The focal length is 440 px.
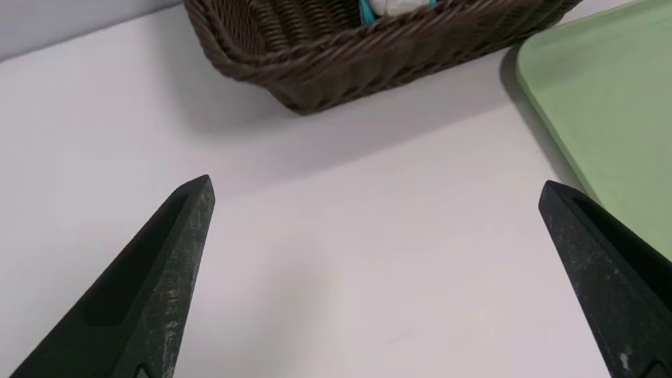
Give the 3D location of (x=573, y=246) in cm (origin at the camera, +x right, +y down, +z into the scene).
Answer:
(5.7, 1.4, 10.3)

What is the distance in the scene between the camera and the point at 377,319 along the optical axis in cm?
27.4

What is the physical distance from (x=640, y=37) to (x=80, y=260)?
45.6cm

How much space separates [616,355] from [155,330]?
0.091 meters

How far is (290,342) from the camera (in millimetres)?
274

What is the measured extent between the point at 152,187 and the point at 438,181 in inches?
8.41

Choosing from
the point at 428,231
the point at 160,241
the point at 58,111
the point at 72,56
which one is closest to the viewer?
the point at 160,241

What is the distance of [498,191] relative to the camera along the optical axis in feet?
0.992

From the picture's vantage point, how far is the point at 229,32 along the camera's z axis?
0.886ft

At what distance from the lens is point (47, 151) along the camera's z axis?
0.360 m

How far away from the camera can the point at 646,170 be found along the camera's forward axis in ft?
0.965

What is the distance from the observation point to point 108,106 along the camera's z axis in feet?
1.225

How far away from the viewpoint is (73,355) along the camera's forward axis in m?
0.067

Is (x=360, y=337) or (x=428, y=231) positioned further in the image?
(x=428, y=231)

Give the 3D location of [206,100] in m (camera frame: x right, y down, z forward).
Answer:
(-0.106, -0.073, 0.364)

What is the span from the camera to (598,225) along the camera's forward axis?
0.098 meters

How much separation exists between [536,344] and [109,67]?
402 millimetres

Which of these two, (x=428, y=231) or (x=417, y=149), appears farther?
(x=417, y=149)

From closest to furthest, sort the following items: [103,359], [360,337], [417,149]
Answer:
[103,359], [360,337], [417,149]

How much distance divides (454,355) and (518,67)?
21.5cm

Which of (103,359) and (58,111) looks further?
(58,111)

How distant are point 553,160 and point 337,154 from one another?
0.508 ft

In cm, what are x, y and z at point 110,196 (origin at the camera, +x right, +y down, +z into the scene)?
(-17.2, 0.6, 33.5)
